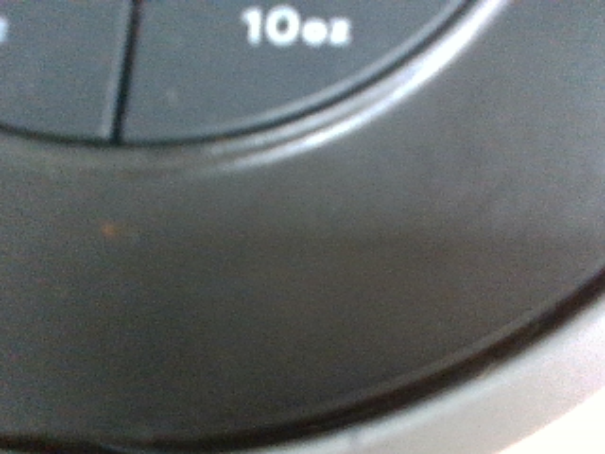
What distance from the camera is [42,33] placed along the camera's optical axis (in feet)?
0.156

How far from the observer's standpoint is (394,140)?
45mm

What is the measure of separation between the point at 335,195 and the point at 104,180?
1.8 cm

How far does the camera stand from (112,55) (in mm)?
47

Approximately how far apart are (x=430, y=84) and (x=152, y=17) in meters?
0.023

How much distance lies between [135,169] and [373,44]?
2.1 cm

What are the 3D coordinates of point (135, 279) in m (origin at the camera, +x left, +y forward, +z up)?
(0.013, 0.043, -0.004)

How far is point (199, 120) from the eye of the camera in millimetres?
45

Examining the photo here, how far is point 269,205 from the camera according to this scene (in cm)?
4.4

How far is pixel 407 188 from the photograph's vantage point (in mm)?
44

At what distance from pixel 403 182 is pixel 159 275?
2.0 centimetres

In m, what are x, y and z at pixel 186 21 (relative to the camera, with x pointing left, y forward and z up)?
(0.010, 0.047, 0.017)

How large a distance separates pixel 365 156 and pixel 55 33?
0.089ft

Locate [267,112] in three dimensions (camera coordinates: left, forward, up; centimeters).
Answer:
(0.3, 4.6, 0.9)

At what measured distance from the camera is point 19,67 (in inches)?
1.85

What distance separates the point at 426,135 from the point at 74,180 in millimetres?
27

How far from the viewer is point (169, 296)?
4.3 centimetres

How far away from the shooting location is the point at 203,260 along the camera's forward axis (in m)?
0.043
